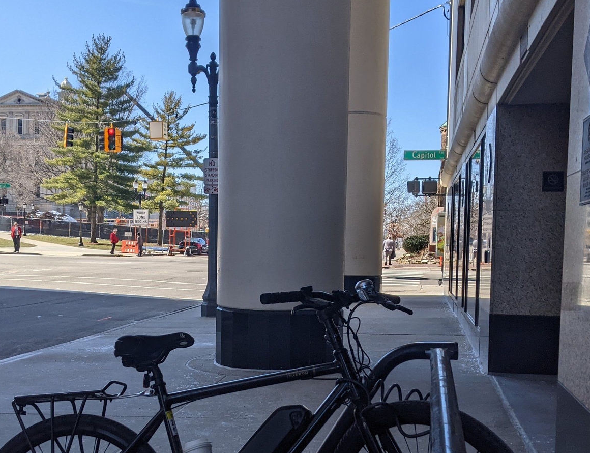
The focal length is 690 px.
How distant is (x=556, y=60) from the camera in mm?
5460

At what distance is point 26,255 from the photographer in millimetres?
36537

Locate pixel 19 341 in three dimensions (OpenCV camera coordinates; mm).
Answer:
(-3920, 1633, 9668)

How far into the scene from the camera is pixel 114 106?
183 feet

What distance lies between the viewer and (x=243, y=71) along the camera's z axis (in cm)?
703

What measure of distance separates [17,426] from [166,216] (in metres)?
49.5

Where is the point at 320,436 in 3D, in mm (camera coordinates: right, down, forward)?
(181, 1496, 4939)

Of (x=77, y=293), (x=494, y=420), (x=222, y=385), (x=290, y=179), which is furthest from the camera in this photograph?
(x=77, y=293)

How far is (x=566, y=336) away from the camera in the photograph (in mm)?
3412

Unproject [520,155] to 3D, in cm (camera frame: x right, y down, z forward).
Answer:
(221, -70, 689)

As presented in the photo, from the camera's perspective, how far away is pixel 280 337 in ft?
23.1

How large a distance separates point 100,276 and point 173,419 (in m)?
21.0

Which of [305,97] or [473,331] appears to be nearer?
[305,97]

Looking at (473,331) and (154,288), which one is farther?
(154,288)

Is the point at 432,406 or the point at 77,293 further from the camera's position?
the point at 77,293

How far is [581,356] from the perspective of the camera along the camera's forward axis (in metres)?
3.17

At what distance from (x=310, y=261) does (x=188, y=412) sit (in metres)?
2.14

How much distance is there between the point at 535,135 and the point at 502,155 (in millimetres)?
358

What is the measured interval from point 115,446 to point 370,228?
1246 cm

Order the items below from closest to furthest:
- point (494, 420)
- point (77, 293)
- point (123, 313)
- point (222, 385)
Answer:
1. point (222, 385)
2. point (494, 420)
3. point (123, 313)
4. point (77, 293)

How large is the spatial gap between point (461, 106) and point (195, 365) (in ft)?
22.0

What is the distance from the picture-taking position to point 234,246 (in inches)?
280

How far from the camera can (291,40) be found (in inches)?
274
